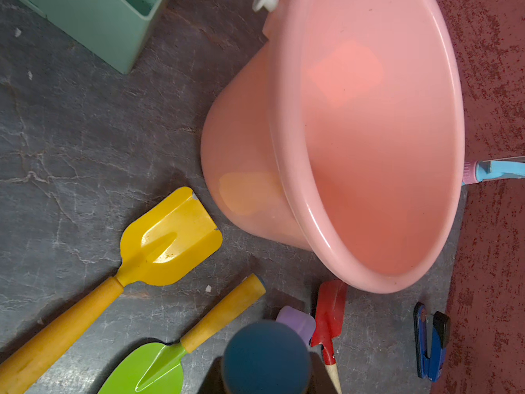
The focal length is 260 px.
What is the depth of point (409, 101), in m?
0.251
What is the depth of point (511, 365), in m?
0.566
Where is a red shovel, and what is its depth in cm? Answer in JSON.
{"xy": [332, 292], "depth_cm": 40.1}
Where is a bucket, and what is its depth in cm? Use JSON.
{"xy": [327, 76], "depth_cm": 26.7}
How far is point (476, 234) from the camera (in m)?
0.706
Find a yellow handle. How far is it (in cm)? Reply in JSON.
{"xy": [6, 383], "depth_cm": 17.8}
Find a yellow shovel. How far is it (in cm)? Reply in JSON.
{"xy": [173, 238], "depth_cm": 26.5}
